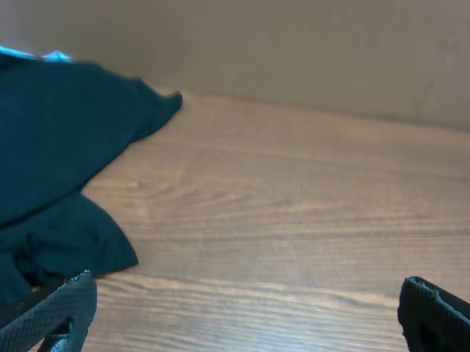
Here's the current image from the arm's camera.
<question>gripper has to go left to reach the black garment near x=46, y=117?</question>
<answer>Yep.</answer>
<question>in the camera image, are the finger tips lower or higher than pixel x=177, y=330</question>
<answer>Higher.</answer>
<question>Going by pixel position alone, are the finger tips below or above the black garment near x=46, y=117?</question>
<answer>Below.</answer>
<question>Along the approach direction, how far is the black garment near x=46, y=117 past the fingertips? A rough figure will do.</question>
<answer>0.33 metres.</answer>
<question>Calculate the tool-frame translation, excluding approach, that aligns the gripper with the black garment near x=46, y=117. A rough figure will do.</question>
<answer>Left by 0.27 metres, down by 0.04 metres.</answer>
